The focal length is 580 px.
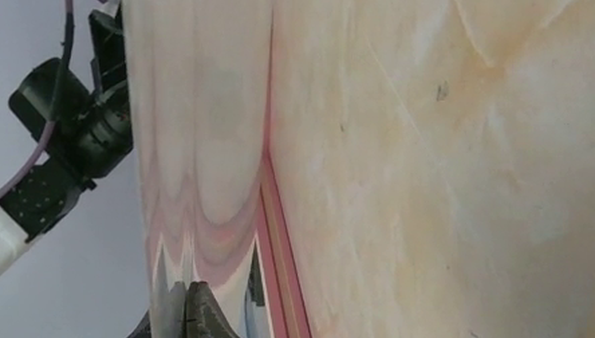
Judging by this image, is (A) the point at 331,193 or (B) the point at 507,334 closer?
(B) the point at 507,334

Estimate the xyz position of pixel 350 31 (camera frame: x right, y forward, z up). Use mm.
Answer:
(19, 229, 51)

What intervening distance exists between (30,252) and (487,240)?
81.4 cm

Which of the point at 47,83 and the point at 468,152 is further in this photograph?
the point at 47,83

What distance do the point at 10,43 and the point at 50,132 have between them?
0.801 feet

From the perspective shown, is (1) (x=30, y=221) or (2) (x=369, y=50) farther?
(1) (x=30, y=221)

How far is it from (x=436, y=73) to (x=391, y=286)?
0.236ft

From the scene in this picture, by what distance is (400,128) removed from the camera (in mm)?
178

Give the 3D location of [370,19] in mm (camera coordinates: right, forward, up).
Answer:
(23, 202, 49)

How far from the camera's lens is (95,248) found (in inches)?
32.44

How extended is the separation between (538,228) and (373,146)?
0.100 meters

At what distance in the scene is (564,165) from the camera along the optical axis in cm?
10.0

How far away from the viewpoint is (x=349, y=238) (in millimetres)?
242

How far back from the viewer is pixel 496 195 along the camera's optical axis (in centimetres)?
12.2

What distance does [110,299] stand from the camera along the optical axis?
2.831ft

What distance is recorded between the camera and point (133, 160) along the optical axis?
0.778 meters

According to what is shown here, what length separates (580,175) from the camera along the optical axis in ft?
0.316
